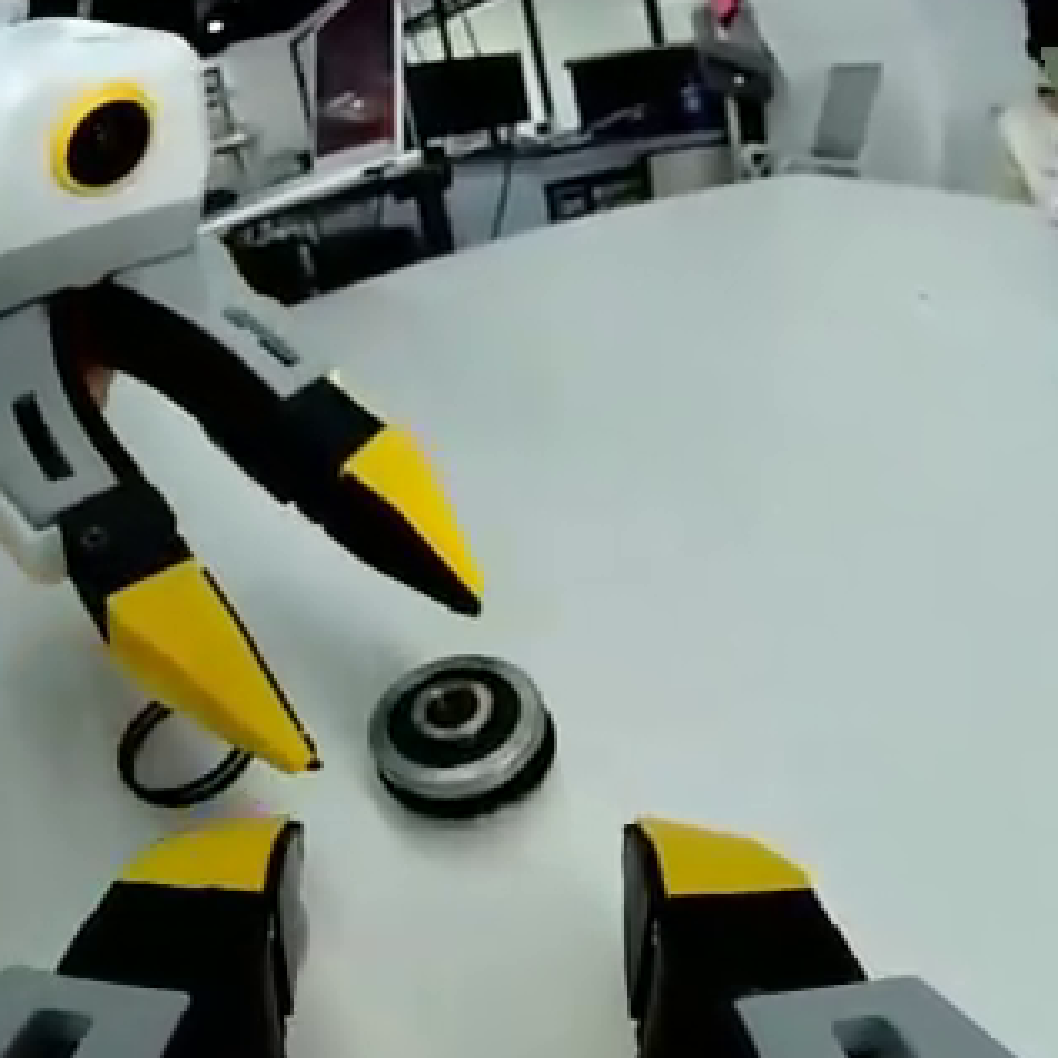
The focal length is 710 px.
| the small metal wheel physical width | 0.041m |
